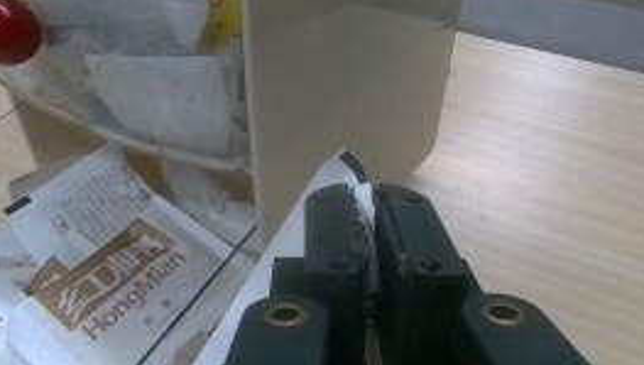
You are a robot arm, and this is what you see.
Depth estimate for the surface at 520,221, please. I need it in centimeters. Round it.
Close to 28 cm.
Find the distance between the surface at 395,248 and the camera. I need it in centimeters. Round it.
Maybe 8 cm.
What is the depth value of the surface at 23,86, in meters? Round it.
Looks like 0.17 m.
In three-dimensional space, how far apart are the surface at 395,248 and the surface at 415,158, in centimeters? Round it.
About 19 cm, straight-line.
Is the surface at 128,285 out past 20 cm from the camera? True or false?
false
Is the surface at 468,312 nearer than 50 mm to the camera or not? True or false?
false
